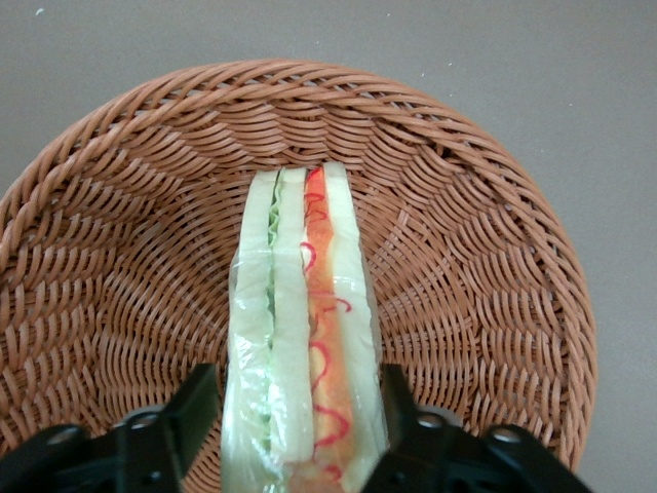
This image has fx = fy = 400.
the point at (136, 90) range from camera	16cm
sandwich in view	1
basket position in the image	(104, 257)
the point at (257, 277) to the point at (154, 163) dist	8cm
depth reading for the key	Key not found
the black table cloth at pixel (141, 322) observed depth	Not visible
